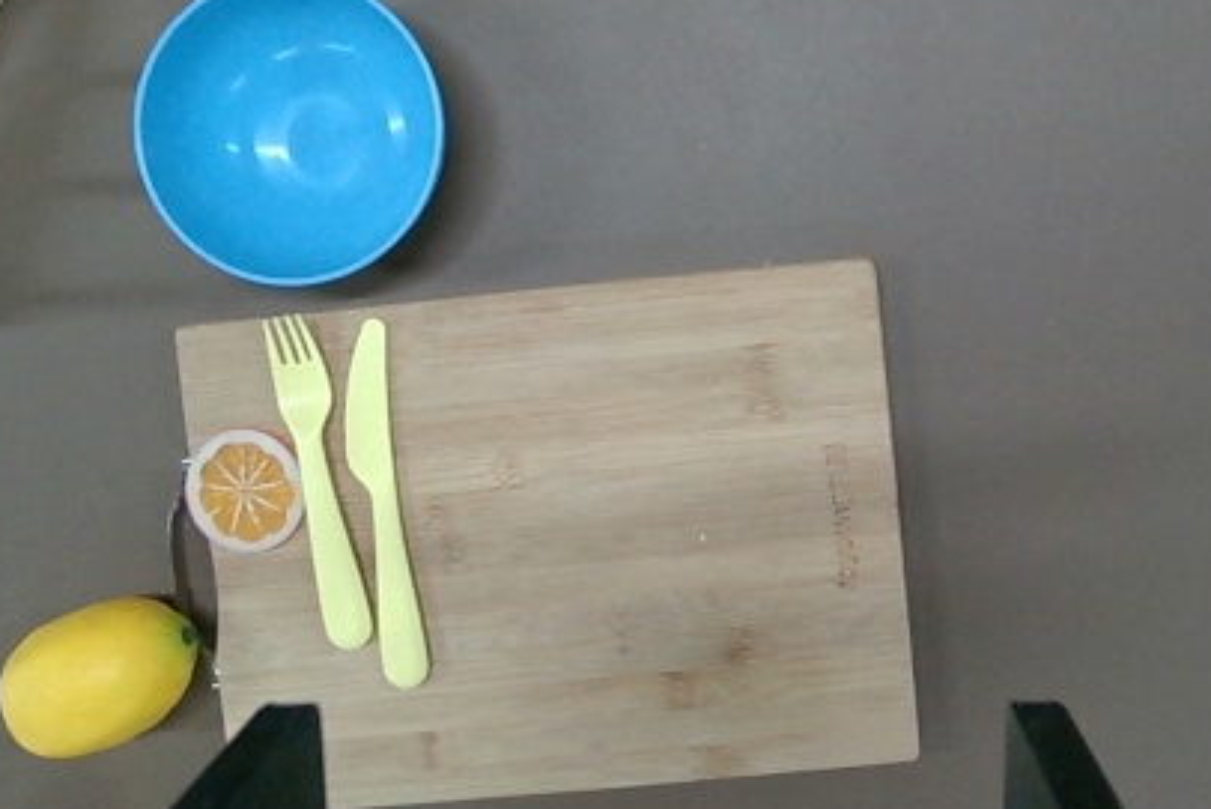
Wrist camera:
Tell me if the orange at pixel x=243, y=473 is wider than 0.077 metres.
no
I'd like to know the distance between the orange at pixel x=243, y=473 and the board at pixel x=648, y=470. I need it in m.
0.190
